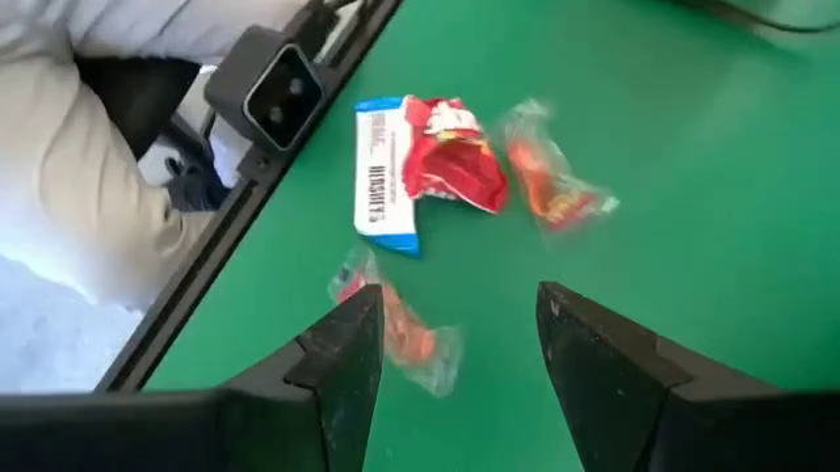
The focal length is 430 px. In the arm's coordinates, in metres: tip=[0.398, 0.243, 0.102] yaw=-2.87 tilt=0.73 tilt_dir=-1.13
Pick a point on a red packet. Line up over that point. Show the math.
Red packet: at (453, 172)
Going straight down, the gripper lands at: (471, 343)
Error right in the image ~ -0.005 m
Error up in the image ~ 0.075 m
Image right, in the arm's axes = (cos(yaw), sin(yaw)) = (cos(-2.87), sin(-2.87)) = (-0.963, -0.268)
Image up, in the arm's axes = (-sin(yaw), cos(yaw)) = (0.268, -0.963)
Move = error right * image right + error up * image up = -0.005 * (-0.963, -0.268) + 0.075 * (0.268, -0.963) = (0.025, -0.071) m
New position = tip + move = (0.398, 0.243) + (0.025, -0.071) = (0.423, 0.172) m
Distance to move = sqrt(0.025**2 + (-0.071)**2) = 0.075 m
Lined up to begin with (within 0.02 m)? 0.075 >= 0.02, so no
